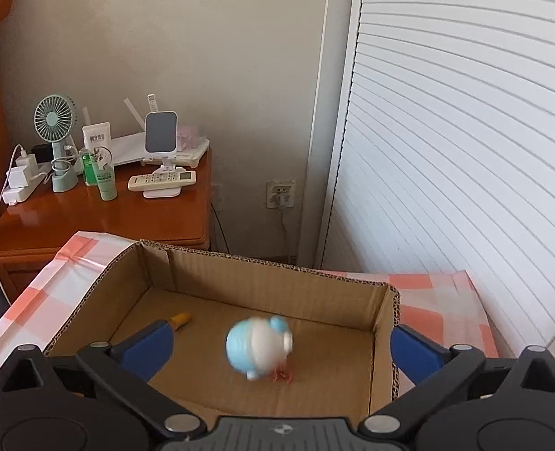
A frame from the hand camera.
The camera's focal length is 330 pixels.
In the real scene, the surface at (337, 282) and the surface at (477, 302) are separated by 8.4 inches, point to point.
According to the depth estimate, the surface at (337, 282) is 11.3 inches from the camera.
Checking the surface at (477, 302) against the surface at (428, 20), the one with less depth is the surface at (477, 302).
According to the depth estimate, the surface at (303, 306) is 12.1 inches from the camera.
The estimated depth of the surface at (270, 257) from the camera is 44.6 inches.
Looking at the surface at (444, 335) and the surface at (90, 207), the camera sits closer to the surface at (444, 335).
